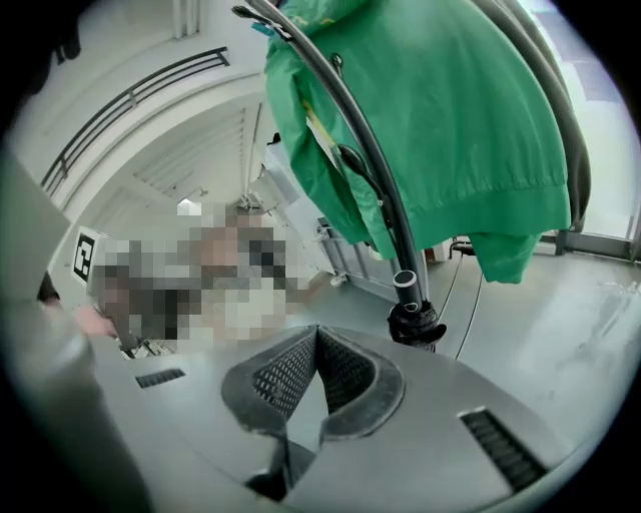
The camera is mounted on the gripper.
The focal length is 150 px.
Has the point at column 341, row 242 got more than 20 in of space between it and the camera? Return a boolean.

True

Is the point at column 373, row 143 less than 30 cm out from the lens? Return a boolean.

True

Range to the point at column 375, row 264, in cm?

111.2 cm.

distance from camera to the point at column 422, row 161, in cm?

20.3 cm.

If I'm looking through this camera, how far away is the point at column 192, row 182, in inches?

88.3 in.

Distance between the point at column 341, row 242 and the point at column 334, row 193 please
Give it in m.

1.003 m.

